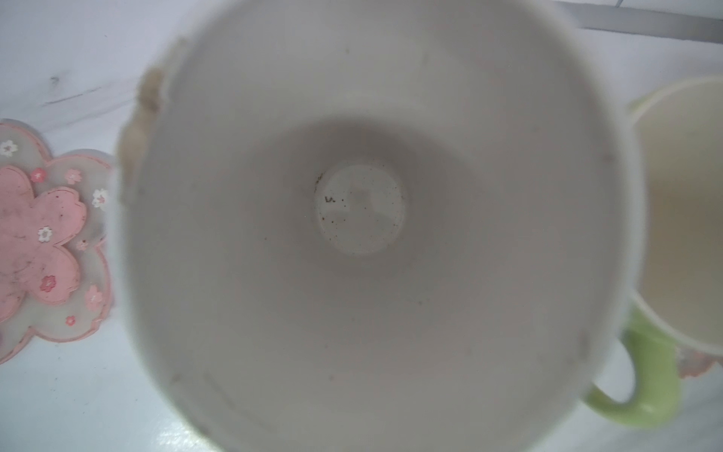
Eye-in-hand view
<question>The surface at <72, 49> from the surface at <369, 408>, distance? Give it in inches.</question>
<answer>11.4 inches.</answer>
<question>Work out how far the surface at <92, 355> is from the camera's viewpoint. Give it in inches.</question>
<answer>6.9 inches.</answer>
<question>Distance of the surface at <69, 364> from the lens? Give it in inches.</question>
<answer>6.8 inches.</answer>
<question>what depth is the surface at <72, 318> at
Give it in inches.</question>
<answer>6.8 inches.</answer>
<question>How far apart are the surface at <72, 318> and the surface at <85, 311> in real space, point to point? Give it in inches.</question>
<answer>0.4 inches.</answer>
